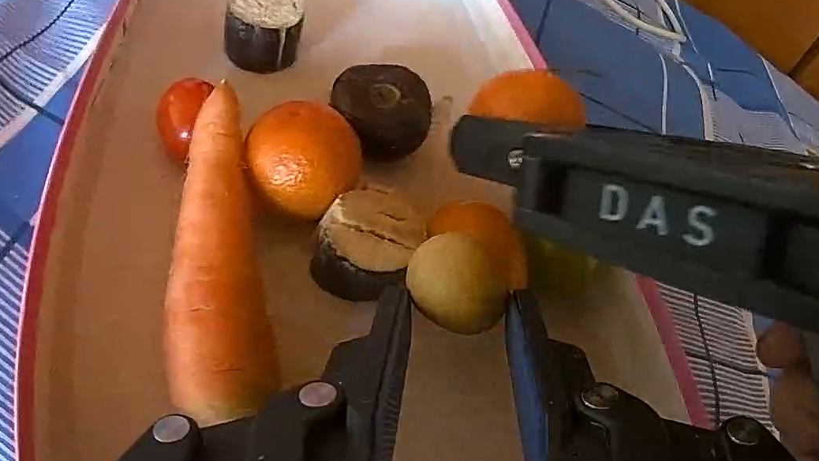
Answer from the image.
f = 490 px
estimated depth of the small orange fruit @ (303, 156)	136 mm
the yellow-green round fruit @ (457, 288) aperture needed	21 mm
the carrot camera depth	97 mm
